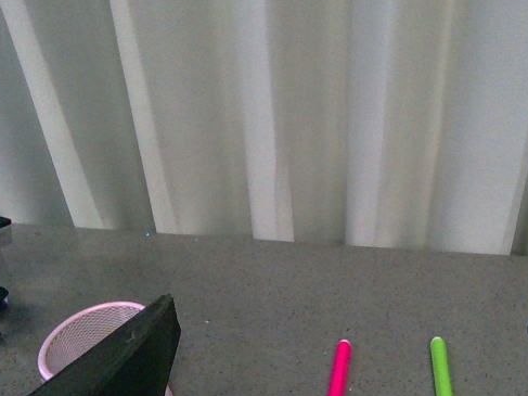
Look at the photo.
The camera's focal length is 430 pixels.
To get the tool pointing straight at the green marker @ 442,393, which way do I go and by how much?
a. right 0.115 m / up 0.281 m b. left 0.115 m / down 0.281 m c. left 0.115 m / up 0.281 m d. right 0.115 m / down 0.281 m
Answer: d. right 0.115 m / down 0.281 m
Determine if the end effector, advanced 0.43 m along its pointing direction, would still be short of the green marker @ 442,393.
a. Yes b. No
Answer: b. No
